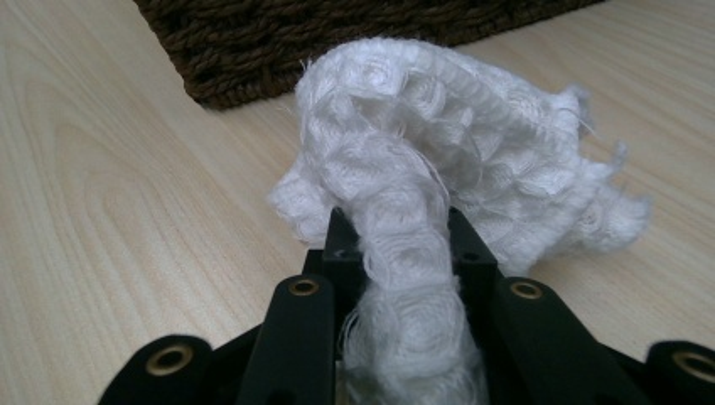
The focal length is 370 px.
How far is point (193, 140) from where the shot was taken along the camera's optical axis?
15.8 centimetres

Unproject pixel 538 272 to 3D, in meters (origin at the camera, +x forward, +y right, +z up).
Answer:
(0.102, 0.051, -0.020)

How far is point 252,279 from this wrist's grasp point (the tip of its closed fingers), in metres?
0.050

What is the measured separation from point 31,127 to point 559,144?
0.709ft

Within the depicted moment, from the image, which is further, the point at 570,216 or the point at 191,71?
the point at 191,71

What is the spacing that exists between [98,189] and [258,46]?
0.287 ft

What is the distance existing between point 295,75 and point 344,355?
0.129 metres

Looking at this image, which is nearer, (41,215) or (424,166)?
(424,166)

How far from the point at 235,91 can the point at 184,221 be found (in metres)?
0.060

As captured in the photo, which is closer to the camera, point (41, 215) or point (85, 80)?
point (41, 215)

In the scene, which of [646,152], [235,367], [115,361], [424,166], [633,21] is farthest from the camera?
[633,21]

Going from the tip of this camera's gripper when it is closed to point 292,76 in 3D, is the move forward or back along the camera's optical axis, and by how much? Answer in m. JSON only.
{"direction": "forward", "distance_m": 0.052}

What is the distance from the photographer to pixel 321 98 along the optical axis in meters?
0.086

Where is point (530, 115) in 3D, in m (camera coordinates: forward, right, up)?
(0.089, 0.042, 0.021)

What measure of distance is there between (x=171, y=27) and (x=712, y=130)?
0.210 m

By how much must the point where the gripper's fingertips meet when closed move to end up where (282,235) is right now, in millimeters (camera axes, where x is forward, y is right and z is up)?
(20, -36, -5)

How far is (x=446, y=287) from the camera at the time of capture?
6.9 cm

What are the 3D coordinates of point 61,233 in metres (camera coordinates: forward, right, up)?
(0.139, -0.113, -0.012)

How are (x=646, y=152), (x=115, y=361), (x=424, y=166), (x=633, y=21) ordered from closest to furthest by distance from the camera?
(x=424, y=166) → (x=115, y=361) → (x=646, y=152) → (x=633, y=21)

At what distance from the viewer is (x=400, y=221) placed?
7.7cm

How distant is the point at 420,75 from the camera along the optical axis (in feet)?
0.268

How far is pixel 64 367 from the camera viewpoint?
0.114m

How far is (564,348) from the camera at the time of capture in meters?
0.054

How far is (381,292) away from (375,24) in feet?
0.435

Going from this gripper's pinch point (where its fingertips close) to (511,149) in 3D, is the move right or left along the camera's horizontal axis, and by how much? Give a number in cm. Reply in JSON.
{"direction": "right", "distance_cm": 3.0}

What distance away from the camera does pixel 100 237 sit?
13.7 centimetres

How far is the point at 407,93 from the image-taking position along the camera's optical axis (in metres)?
0.083
